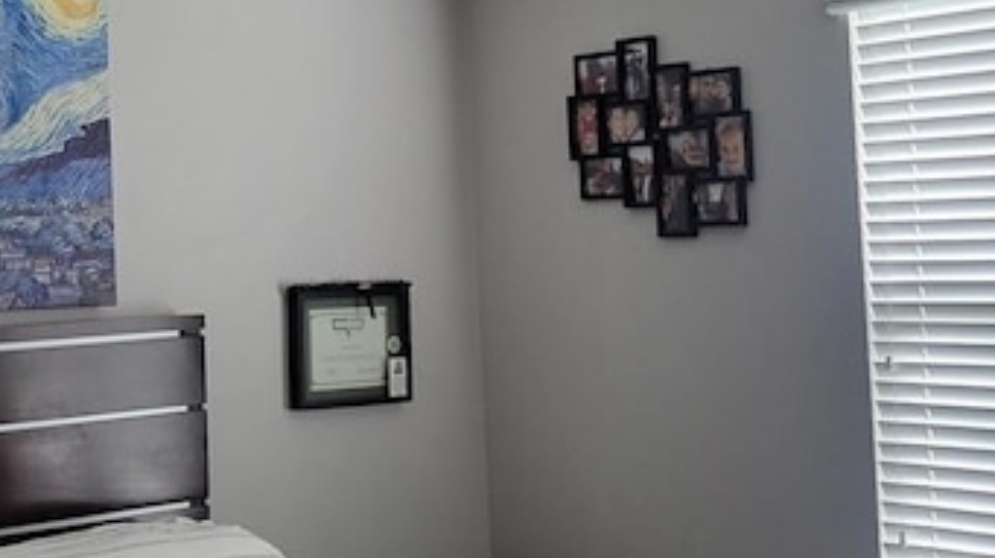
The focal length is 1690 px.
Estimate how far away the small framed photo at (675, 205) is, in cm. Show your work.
Edge pixels: (676, 171), (679, 239)
True span ≈ 17.4 cm
Apparent span = √((679 - 676)² + (239 - 171)²) = 68 px
Depth = focal length × true span / apparent span = 1690 × 17.4 / 68 = 432.4 cm
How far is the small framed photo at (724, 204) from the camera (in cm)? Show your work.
Edge pixels: (695, 203), (747, 203)
True span ≈ 13.1 cm
Apparent span = 747 - 695 = 52 px
Depth = focal length × true span / apparent span = 1690 × 13.1 / 52 = 425.8 cm
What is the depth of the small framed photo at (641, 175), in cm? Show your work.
Edge pixels: (639, 144), (641, 209)
True span ≈ 17.0 cm
Apparent span = √((641 - 639)² + (209 - 144)²) = 65 px
Depth = focal length × true span / apparent span = 1690 × 17.0 / 65 = 442.0 cm
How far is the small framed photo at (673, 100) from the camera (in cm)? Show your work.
Edge pixels: (672, 63), (670, 130)
True span ≈ 17.1 cm
Apparent span = √((672 - 670)² + (130 - 63)²) = 67 px
Depth = focal length × true span / apparent span = 1690 × 17.1 / 67 = 431.3 cm
